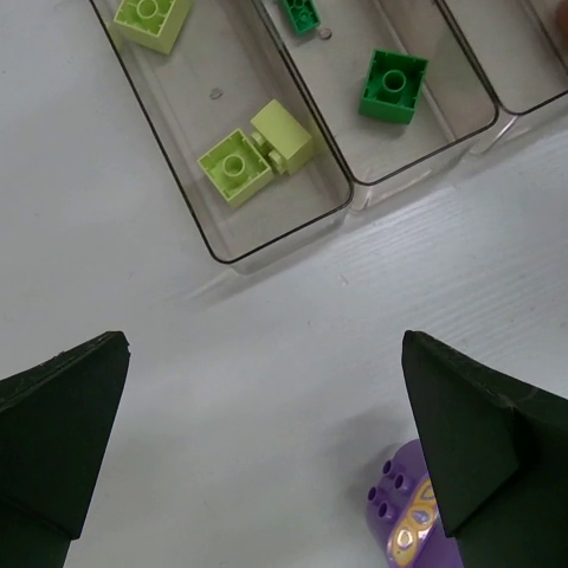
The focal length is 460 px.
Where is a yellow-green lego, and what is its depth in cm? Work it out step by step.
Location: (282, 139)
Edges: (258, 113), (304, 165)
Size in the image = sqrt((304 - 258)^2 + (165 - 113)^2) = 69 px
Physical size ≈ 4.1 cm
Distance = focal length * physical size / size in the image = 460 * 4.1 / 69 = 27.3 cm
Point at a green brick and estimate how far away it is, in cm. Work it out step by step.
Location: (395, 77)
Edges: (366, 80), (420, 94)
Size in the image = sqrt((420 - 366)^2 + (94 - 80)^2) = 56 px
Physical size ≈ 3.2 cm
Distance = focal length * physical size / size in the image = 460 * 3.2 / 56 = 26.3 cm
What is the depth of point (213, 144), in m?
0.293
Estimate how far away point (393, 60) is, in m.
0.265
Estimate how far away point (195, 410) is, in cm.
28.3
